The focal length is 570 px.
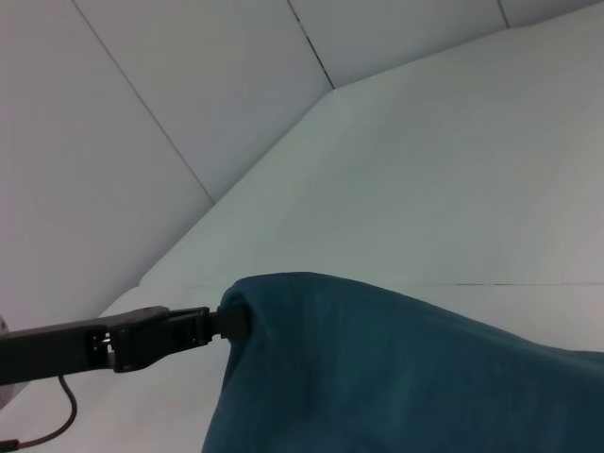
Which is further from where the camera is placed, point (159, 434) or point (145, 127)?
point (145, 127)

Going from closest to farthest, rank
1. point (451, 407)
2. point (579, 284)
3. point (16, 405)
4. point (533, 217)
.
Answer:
point (451, 407), point (579, 284), point (533, 217), point (16, 405)

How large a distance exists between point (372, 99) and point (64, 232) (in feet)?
1.768

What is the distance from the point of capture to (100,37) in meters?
0.860

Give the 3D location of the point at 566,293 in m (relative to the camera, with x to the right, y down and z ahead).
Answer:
(0.175, 0.043, 0.388)

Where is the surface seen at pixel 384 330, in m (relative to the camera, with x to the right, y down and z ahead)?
(0.051, 0.067, 0.379)

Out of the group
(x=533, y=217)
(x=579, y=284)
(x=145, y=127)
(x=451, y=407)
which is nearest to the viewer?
(x=451, y=407)

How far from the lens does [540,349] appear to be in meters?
0.340

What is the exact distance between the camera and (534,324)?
38.1cm

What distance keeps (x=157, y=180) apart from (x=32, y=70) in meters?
0.236

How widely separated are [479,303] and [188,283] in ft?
1.439

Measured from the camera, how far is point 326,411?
385 millimetres

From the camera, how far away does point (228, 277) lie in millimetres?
702

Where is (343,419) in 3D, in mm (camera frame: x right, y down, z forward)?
(24, 124, 374)

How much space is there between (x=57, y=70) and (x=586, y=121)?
2.251 feet

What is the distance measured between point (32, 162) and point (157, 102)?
219 millimetres

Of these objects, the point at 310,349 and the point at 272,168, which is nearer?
the point at 310,349

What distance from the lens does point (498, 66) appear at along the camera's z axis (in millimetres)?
802

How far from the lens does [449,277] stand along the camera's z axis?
0.468 m

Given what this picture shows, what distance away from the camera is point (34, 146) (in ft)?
2.623

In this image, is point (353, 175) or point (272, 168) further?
point (272, 168)

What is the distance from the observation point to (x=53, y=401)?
2.243 feet

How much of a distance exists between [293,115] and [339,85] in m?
0.126
